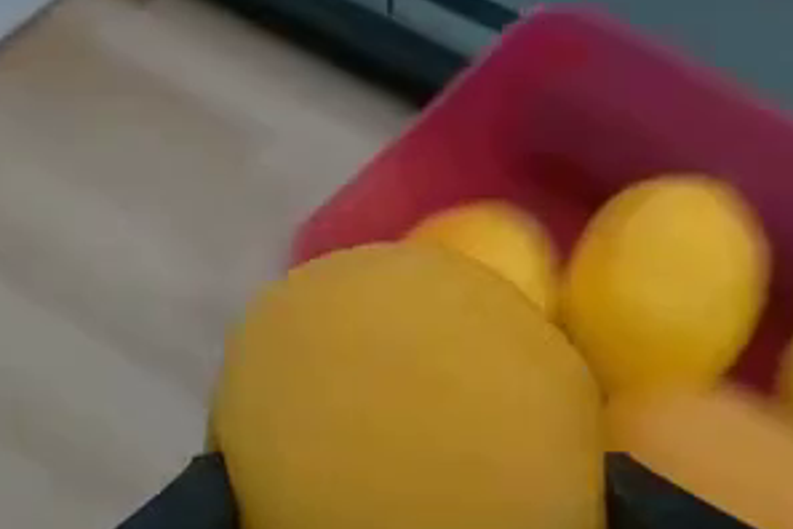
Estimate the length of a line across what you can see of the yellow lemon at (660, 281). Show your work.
Physical size ≈ 5.2 cm
Opposite edges: (564, 290), (767, 272)
Size in the image = √((767 − 564)² + (290 − 272)²) = 204 px
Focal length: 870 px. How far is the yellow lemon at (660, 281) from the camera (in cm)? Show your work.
Distance from the camera = focal length × physical size / size in the image = 870 × 5.2 / 204 = 22.2 cm
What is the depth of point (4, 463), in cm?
23.2
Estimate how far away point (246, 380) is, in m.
0.10
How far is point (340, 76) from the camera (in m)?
0.31
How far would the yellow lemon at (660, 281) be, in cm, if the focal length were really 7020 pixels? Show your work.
Distance from the camera = focal length × physical size / size in the image = 7020 × 5.2 / 204 = 178.9 cm
